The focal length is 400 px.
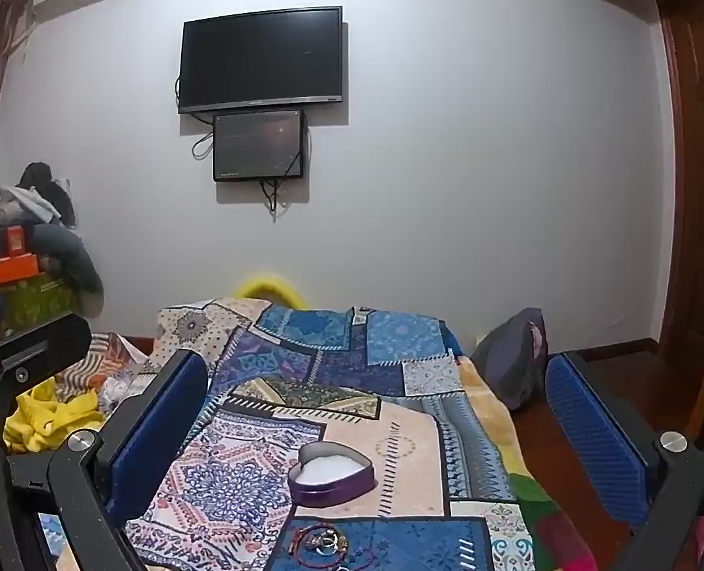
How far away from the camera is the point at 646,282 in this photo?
69.61 inches

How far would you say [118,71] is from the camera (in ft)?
4.965

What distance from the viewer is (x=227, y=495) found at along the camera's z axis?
42.2 cm

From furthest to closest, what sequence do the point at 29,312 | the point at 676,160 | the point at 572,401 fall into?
1. the point at 676,160
2. the point at 29,312
3. the point at 572,401

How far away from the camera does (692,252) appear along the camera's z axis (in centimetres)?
145.7

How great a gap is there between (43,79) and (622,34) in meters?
3.146

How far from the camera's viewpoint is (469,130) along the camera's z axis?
1587mm

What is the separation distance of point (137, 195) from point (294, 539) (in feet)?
5.726

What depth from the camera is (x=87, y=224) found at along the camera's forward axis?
5.551ft

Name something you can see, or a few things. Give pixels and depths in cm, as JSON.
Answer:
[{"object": "box", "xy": [332, 470], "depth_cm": 45.8}]

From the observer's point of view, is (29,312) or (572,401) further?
(29,312)

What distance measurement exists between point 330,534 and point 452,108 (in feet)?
5.368

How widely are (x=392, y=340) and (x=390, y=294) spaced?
77.6 cm

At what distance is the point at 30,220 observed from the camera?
1.403 m

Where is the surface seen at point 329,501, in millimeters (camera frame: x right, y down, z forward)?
(-28, 245, 409)

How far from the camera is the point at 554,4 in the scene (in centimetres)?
141.7

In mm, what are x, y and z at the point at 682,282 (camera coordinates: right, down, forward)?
(1682, 39, 1555)

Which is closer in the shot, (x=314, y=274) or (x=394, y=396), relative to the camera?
(x=394, y=396)
